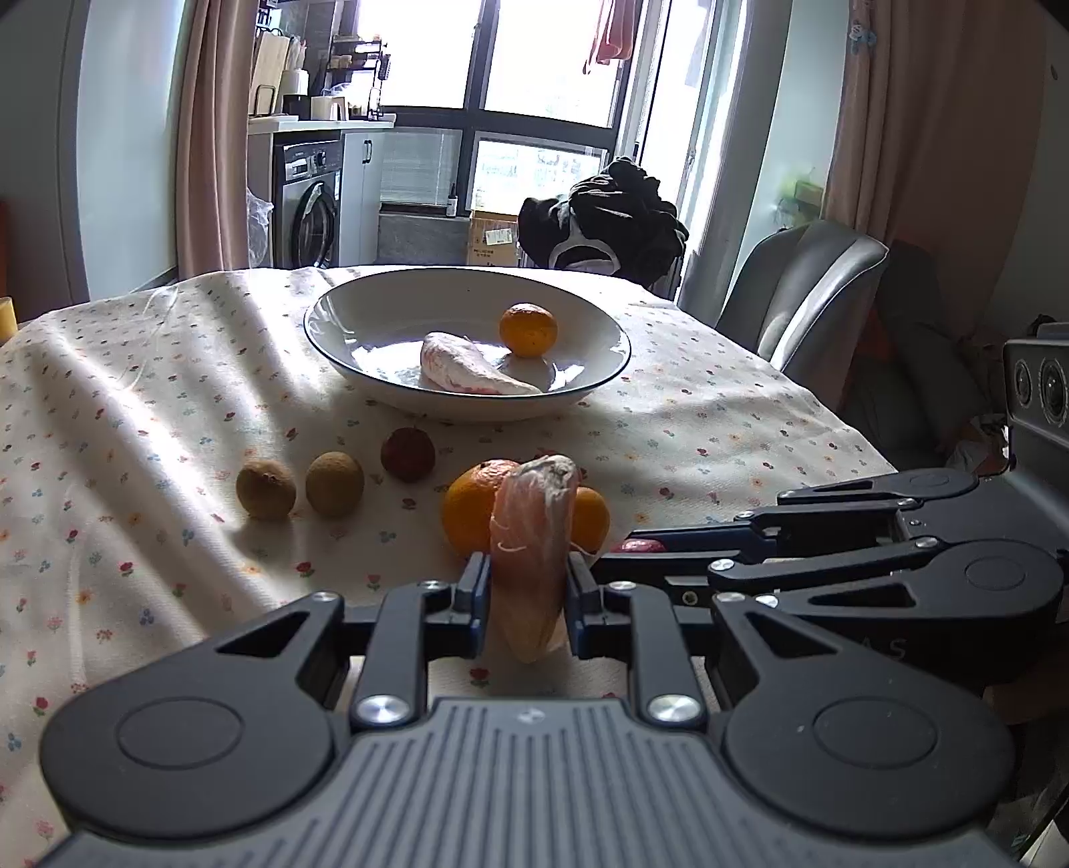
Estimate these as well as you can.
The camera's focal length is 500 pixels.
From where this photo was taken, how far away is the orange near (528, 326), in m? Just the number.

0.325

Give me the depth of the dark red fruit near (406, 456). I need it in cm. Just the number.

22.6

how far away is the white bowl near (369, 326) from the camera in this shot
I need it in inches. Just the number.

12.9

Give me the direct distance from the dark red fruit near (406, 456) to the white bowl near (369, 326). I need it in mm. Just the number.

146

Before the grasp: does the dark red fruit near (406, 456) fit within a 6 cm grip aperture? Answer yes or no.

Yes

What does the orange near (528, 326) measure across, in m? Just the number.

0.039

